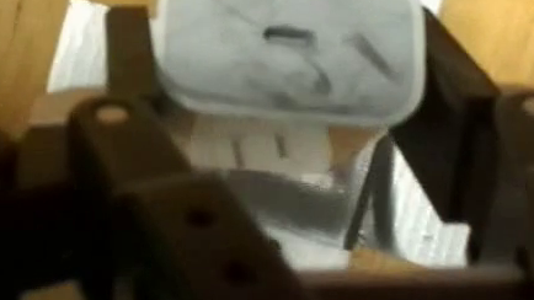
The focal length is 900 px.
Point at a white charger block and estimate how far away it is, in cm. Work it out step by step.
Pixel: (287, 33)
Edges: (152, 27), (423, 51)
Apparent span = √((423 − 152)² + (51 − 27)²) = 272 px
Real span ≈ 4.2 cm
Distance from the camera = focal length × real span / apparent span = 900 × 4.2 / 272 = 13.9 cm
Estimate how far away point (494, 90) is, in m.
0.137
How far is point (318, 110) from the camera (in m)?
0.138
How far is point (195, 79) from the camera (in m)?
0.139
